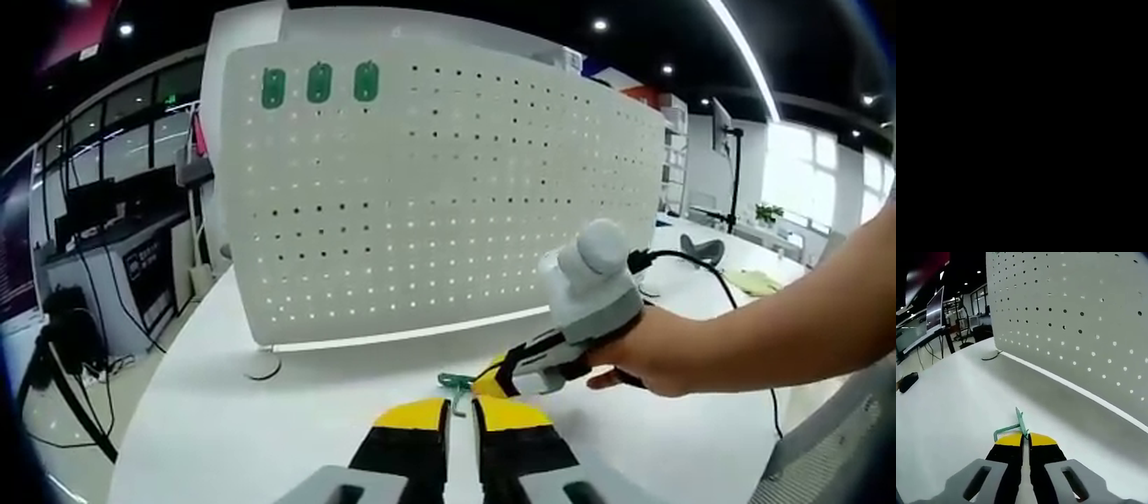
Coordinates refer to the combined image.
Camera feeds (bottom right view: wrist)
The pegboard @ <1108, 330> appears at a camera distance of 9.7 cm.
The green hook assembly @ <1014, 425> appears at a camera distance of 13.5 cm.
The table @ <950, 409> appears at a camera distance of 16.2 cm.
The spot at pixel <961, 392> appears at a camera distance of 19.7 cm.
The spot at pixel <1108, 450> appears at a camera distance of 8.7 cm.
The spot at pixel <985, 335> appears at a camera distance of 222.3 cm.
